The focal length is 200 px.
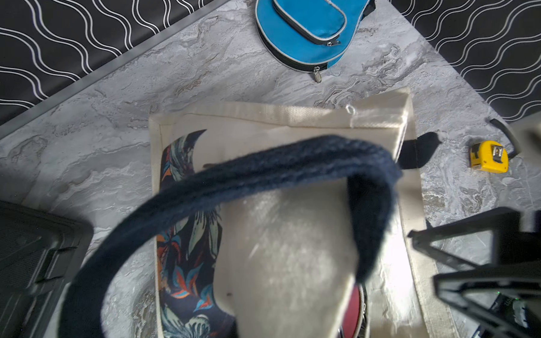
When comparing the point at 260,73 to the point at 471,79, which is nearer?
the point at 260,73

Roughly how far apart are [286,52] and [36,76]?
16.07 inches

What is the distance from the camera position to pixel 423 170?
0.377 meters

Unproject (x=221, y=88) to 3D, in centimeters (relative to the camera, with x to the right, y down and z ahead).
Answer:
(-9.0, -13.9, 36.4)

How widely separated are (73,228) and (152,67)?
0.264 meters

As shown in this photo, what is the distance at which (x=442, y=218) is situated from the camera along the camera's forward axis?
1.197 feet

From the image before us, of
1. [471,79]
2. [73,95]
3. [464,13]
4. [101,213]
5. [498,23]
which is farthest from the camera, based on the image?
[471,79]

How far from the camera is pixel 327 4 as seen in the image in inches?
14.56

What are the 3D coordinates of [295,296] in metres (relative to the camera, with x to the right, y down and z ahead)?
(0.008, 0.037, 0.063)

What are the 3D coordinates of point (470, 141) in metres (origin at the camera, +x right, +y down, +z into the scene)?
(0.398, -0.052, 0.400)

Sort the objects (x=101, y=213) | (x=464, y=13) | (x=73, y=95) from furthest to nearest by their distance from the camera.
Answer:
(x=464, y=13) > (x=73, y=95) > (x=101, y=213)

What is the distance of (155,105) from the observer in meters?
0.344

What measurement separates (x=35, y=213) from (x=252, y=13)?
1.528 feet

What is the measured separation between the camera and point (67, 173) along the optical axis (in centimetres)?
31.0

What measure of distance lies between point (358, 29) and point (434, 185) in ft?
1.093

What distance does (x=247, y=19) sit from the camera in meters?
0.399

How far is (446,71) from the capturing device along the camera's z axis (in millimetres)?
425

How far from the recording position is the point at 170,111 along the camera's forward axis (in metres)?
0.345

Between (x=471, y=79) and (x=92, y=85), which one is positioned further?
(x=471, y=79)

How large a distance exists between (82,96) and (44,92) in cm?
6.7

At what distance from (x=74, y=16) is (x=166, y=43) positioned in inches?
4.92

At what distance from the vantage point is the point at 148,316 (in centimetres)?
29.0

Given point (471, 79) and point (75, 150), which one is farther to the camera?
point (471, 79)
